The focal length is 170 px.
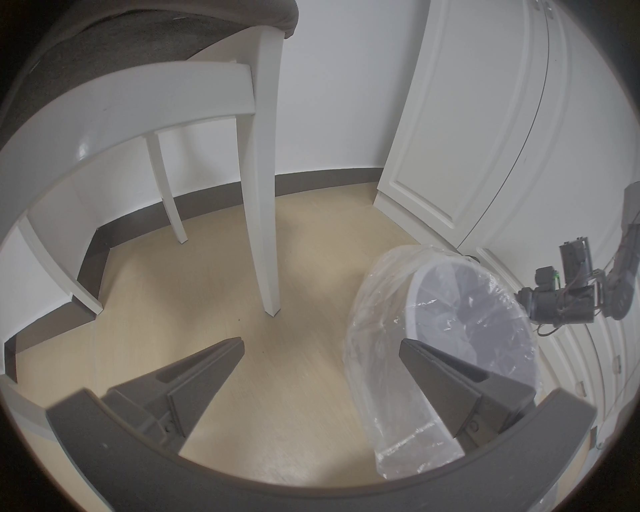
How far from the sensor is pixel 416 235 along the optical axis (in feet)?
2.05

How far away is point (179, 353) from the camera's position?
255mm

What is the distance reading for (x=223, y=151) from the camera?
45.0 centimetres

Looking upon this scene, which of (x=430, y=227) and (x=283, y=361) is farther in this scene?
(x=430, y=227)

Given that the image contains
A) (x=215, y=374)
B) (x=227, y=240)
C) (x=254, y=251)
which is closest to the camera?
(x=215, y=374)

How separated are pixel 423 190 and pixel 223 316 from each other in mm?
704

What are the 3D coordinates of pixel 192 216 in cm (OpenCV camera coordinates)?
(-45.8, -14.4, 52.4)

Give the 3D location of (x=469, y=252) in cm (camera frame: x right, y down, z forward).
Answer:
(49.2, -1.2, 45.1)

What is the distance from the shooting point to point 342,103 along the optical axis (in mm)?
529

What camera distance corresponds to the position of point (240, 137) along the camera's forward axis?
12.5 cm

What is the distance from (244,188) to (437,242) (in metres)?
0.64

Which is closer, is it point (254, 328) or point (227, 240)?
point (254, 328)

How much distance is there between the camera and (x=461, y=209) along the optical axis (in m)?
0.43

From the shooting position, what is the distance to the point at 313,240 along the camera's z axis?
53.7cm

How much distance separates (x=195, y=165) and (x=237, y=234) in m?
0.27

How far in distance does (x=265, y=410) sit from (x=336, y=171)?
2.886 feet

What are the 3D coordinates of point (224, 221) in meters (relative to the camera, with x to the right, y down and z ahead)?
(-0.322, -0.118, 0.536)

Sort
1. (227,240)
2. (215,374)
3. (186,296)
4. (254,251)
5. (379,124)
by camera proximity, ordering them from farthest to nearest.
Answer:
(379,124) → (227,240) → (186,296) → (254,251) → (215,374)

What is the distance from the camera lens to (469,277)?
202mm

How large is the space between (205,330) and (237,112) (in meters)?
0.38

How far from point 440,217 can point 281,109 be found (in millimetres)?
644

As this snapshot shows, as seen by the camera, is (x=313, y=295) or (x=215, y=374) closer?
(x=215, y=374)

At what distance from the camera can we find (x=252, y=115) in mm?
104
